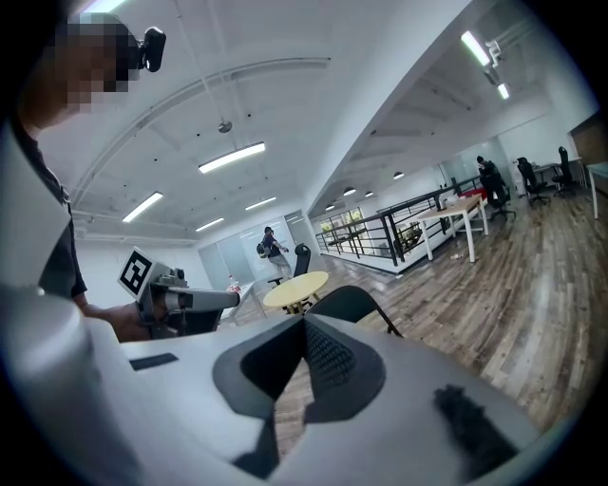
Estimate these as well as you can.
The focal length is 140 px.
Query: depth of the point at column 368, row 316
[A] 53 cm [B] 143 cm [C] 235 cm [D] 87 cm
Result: B
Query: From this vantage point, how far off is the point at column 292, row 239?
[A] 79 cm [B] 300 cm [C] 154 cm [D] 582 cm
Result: D
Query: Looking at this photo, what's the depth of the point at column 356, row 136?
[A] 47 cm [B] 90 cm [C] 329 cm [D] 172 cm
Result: D
